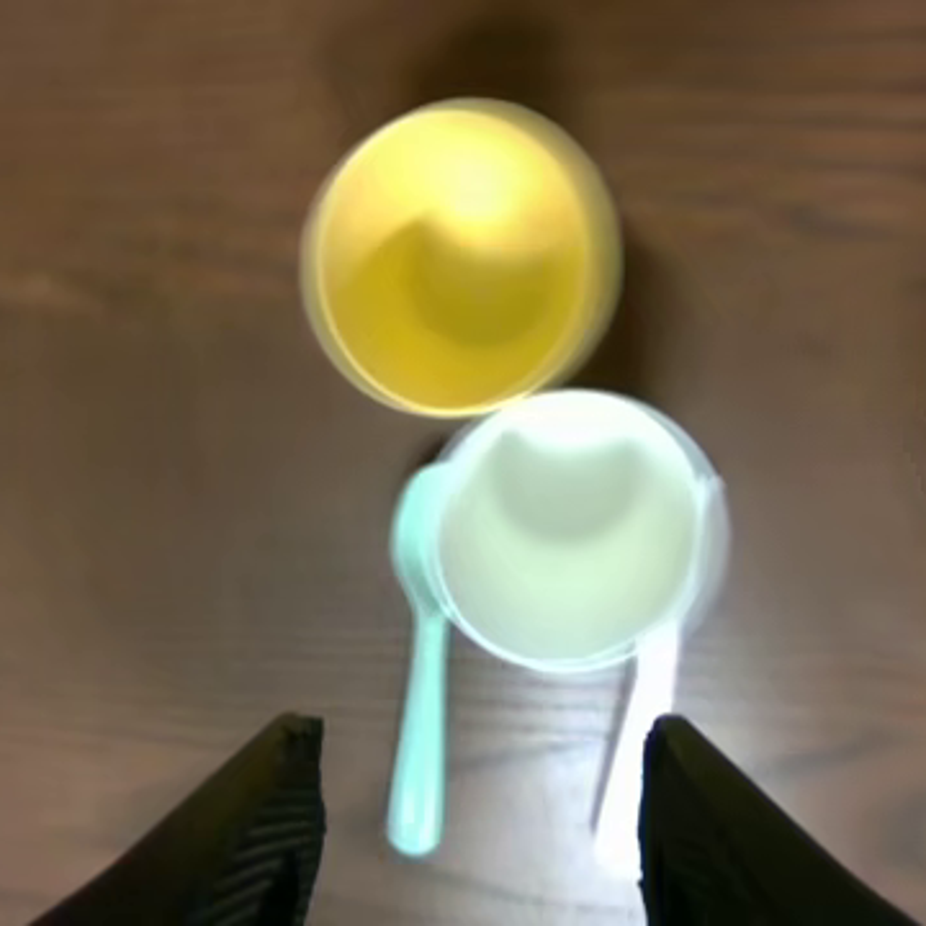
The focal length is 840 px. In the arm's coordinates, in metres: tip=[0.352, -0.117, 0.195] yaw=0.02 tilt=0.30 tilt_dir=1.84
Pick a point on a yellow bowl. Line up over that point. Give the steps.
Yellow bowl: pixel (464, 235)
Going straight down, the gripper lands at: (498, 507)
Error right in the image ≈ -0.015 m
Error up in the image ≈ 0.077 m
Image right, in the arm's axes = (cos(yaw), sin(yaw)) = (cos(0.02), sin(0.02)) = (1.000, 0.020)
Image up, in the arm's axes = (-sin(yaw), cos(yaw)) = (-0.020, 1.000)
Move = error right × image right + error up × image up = -0.015 × (1.000, 0.020) + 0.077 × (-0.020, 1.000) = (-0.017, 0.077) m
Target = tip + move = (0.352, -0.117) + (-0.017, 0.077) = (0.335, -0.040) m
Distance to move = √((-0.017)² + 0.077²) = 0.079 m
Lined up already (within 0.02 m)? 0.079 ≥ 0.02, so no
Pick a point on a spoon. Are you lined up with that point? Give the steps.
Spoon: pixel (417, 770)
Going straight down, the gripper lands at: (498, 507)
Error right in the image ≈ -0.030 m
Error up in the image ≈ -0.120 m
Image right, in the arm's axes = (cos(yaw), sin(yaw)) = (cos(0.02), sin(0.02)) = (1.000, 0.020)
Image up, in the arm's axes = (-sin(yaw), cos(yaw)) = (-0.020, 1.000)
Move = error right × image right + error up × image up = -0.030 × (1.000, 0.020) + (-0.120) × (-0.020, 1.000) = (-0.028, -0.121) m
Target = tip + move = (0.352, -0.117) + (-0.028, -0.121) = (0.324, -0.238) m
Distance to move = √((-0.028)² + (-0.121)²) = 0.124 m
Lined up (within 0.02 m)? 0.124 ≥ 0.02, so no
